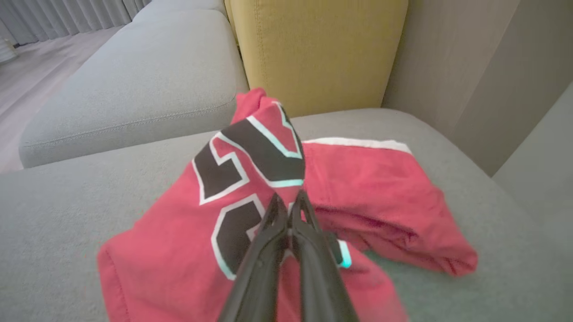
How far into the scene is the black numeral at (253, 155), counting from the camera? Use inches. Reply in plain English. From the lens, the black numeral at (253, 155) is about 3.7 in away.
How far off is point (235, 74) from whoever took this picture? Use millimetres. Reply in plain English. Relative to the camera, point (235, 74) sits at a depth of 624 mm.
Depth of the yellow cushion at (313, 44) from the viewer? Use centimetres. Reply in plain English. The distance from the camera to the yellow cushion at (313, 44) is 39.9 cm.
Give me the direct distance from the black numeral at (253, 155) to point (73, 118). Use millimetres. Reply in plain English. A string stretched from the black numeral at (253, 155) to point (73, 118) would measure 624 mm.
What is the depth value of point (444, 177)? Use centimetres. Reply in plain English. The distance between the lens and point (444, 177) is 29.2 cm.
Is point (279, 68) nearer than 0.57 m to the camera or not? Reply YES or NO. YES.
